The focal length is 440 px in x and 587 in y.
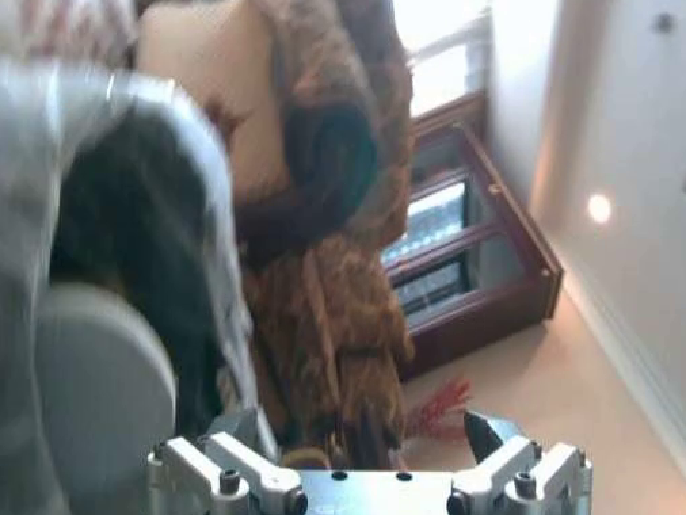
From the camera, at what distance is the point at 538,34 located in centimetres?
304.2

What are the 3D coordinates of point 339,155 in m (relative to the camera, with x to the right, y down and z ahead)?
(-0.009, -0.170, 0.984)

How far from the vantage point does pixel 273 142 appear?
40.11 inches

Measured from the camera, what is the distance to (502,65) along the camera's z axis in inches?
145.07

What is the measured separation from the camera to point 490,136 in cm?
413.0

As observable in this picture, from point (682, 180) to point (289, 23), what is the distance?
2332 mm

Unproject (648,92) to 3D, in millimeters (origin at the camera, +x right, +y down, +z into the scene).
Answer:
(1699, -687, 2474)

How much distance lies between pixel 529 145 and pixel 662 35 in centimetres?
114.2

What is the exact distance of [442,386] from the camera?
9.610 ft

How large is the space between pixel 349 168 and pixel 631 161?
7.999 ft

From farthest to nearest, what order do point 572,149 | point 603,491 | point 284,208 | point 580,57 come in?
point 572,149, point 580,57, point 603,491, point 284,208

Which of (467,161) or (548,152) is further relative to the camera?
(467,161)

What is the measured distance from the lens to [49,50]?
0.924 meters

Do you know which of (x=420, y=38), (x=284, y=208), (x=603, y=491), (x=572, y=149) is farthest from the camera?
(x=420, y=38)

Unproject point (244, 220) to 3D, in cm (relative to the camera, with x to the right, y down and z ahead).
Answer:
(-22.6, -6.4, 101.0)

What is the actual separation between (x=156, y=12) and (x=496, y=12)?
117.51 inches

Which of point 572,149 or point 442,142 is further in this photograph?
point 442,142

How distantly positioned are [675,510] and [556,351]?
92.7 centimetres

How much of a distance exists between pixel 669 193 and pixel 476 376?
1.383 m

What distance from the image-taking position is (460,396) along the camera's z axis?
2946 millimetres

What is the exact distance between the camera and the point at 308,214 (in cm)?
104.0

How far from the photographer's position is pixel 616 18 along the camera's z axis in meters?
2.627

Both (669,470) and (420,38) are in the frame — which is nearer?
(669,470)
